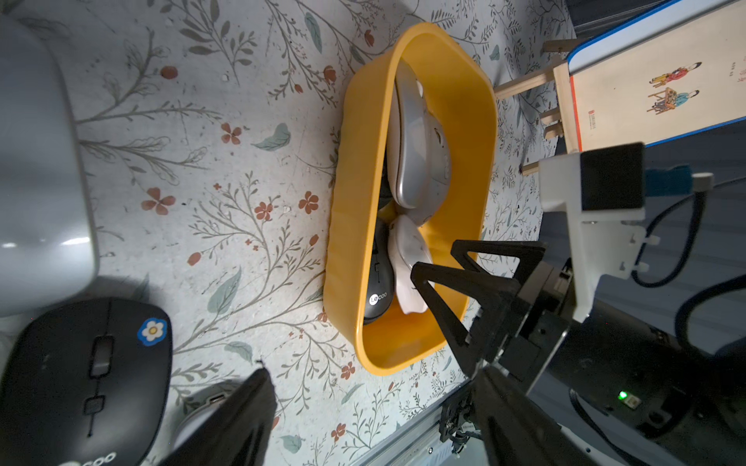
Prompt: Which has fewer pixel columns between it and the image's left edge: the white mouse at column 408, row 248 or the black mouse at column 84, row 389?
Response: The black mouse

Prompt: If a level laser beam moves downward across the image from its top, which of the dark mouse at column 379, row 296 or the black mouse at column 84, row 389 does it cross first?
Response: The dark mouse

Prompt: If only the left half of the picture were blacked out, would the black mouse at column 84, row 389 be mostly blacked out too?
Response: Yes

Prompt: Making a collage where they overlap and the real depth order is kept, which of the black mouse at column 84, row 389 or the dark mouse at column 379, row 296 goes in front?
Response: The black mouse

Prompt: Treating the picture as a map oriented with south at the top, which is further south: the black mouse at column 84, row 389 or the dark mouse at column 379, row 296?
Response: The dark mouse

